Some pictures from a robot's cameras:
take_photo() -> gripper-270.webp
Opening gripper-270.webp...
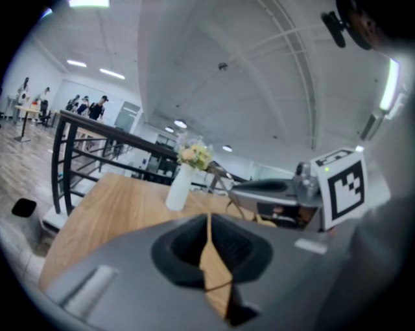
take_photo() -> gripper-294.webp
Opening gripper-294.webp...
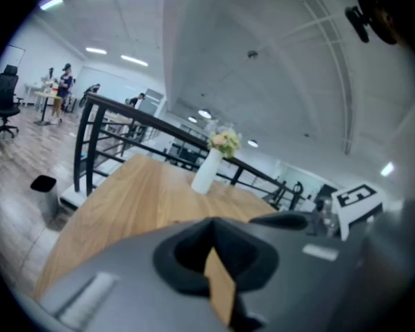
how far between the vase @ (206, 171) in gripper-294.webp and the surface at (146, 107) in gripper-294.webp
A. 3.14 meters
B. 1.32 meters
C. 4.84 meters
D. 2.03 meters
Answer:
C. 4.84 meters
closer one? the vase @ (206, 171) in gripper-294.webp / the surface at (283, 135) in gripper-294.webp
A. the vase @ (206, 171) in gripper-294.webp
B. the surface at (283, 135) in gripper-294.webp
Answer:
A. the vase @ (206, 171) in gripper-294.webp
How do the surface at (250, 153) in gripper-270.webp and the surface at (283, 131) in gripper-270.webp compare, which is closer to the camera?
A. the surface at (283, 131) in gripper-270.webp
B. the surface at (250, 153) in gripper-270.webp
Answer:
A. the surface at (283, 131) in gripper-270.webp
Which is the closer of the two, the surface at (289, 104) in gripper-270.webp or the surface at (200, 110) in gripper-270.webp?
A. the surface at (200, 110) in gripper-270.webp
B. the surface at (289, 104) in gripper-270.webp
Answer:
B. the surface at (289, 104) in gripper-270.webp
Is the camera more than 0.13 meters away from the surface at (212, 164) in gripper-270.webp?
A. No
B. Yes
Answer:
B. Yes
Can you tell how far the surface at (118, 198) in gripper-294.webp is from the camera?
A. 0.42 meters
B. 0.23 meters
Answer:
B. 0.23 meters
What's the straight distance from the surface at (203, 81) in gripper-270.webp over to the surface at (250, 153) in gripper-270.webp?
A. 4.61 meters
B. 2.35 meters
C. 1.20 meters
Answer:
A. 4.61 meters
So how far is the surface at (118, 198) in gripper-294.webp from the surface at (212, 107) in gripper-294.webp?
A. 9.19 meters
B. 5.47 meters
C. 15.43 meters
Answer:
B. 5.47 meters
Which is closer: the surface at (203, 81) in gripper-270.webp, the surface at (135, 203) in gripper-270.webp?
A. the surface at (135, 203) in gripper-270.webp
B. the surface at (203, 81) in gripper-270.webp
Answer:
A. the surface at (135, 203) in gripper-270.webp
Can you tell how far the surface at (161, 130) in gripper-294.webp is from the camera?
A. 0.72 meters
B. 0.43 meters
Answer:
A. 0.72 meters
